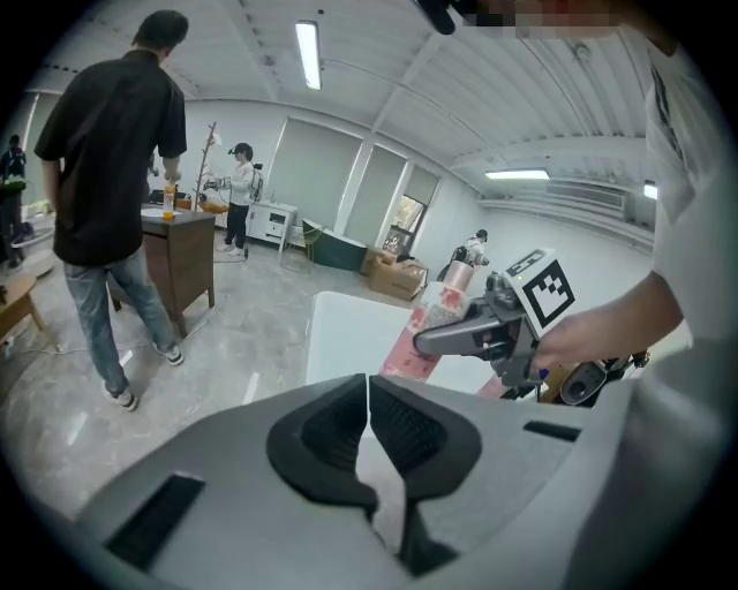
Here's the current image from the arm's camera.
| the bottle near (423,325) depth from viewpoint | 0.20 m |
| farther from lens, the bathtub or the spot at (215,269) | the bathtub |
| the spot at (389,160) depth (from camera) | 3.15 m |
